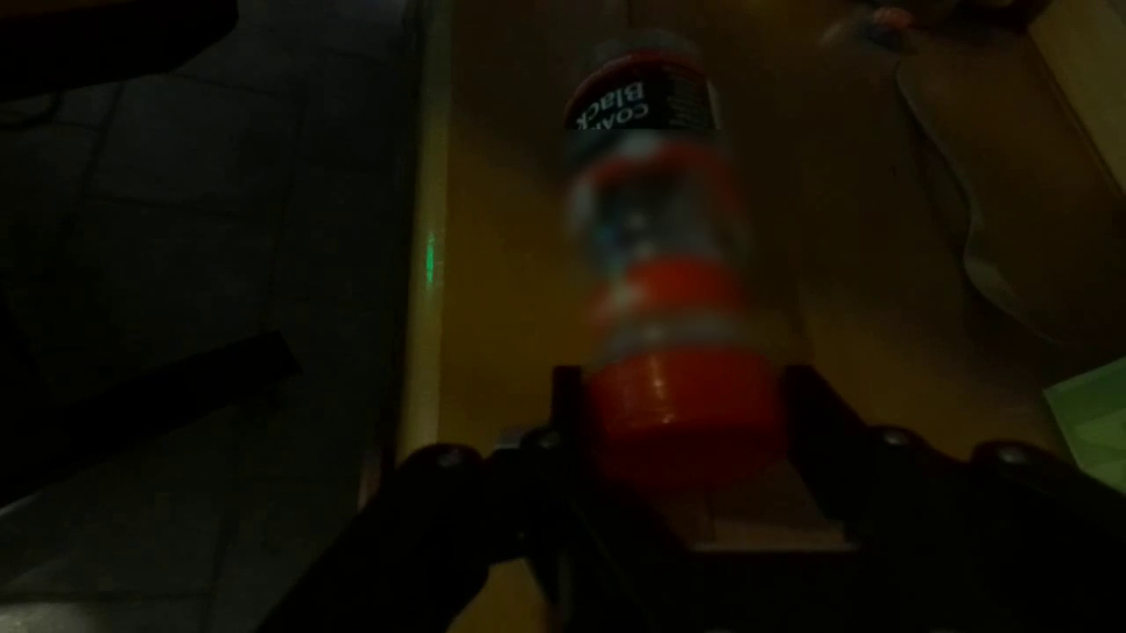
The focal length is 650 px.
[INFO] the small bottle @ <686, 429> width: 0.043 meters
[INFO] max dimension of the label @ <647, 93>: 0.041 meters
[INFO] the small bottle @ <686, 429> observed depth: 0.141 meters
